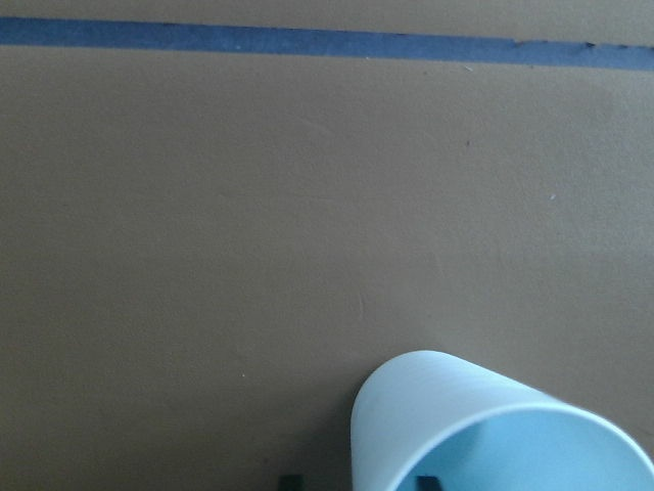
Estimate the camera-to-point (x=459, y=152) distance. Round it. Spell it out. Nineteen centimetres
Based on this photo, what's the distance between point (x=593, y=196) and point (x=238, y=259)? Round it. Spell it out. Fifteen centimetres
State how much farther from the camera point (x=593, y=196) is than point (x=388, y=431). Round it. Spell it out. Five centimetres
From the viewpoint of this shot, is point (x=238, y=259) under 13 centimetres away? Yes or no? No
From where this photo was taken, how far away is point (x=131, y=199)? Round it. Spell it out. Eighteen centimetres
